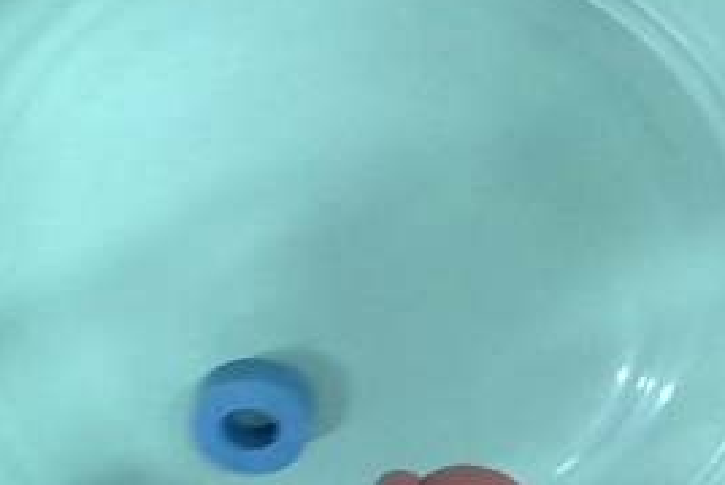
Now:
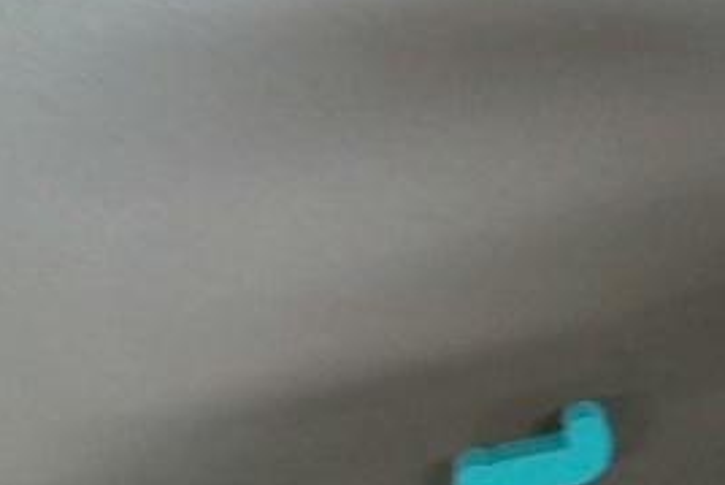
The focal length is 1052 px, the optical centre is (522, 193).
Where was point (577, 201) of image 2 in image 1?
out of view
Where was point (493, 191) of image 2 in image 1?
out of view
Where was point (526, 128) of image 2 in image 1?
out of view
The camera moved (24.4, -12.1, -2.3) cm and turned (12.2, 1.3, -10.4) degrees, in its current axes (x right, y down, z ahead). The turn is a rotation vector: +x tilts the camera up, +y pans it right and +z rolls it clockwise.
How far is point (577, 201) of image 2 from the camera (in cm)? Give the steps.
Same point in image 1: out of view, so can't triangulate
Estimated depth ≈ 21.1 cm
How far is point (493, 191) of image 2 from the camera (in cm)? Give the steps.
Same point in image 1: out of view, so can't triangulate
Estimated depth ≈ 20.9 cm
